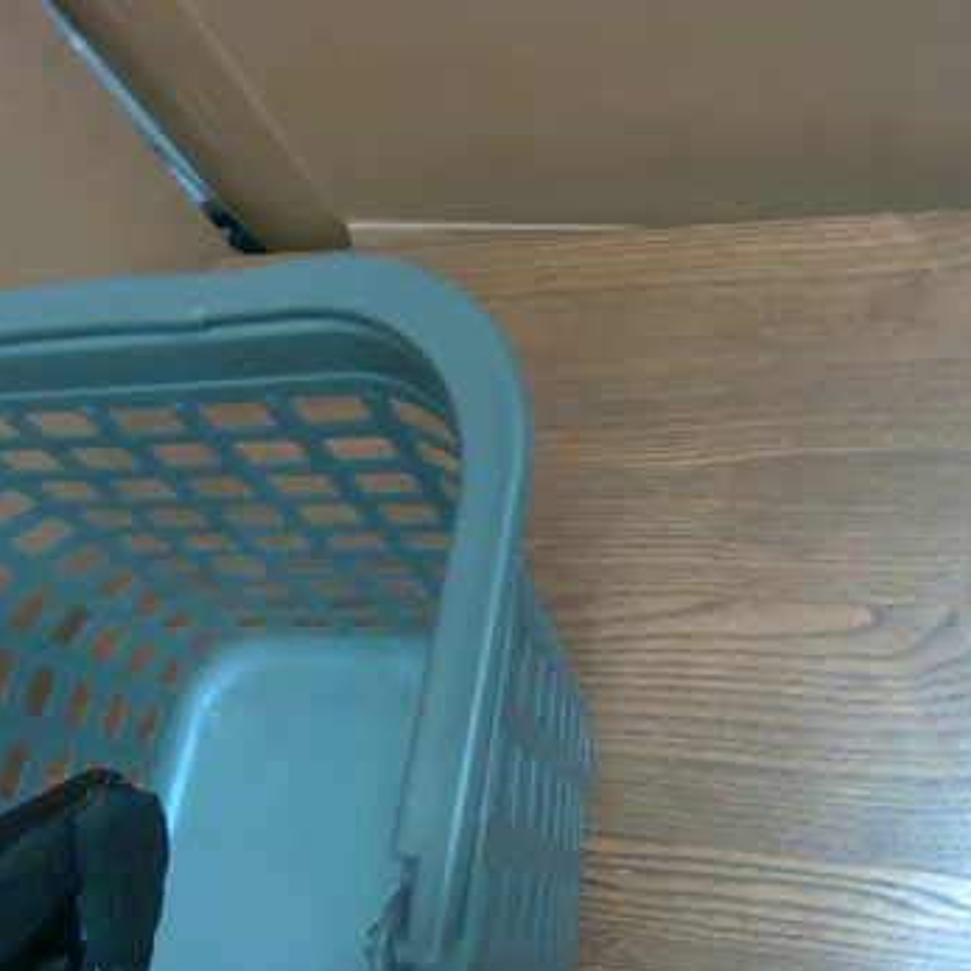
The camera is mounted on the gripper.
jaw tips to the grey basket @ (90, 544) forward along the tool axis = 28.3 cm
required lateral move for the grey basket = Left
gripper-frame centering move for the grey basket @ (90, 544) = Left by 21.9 cm, down by 12.0 cm
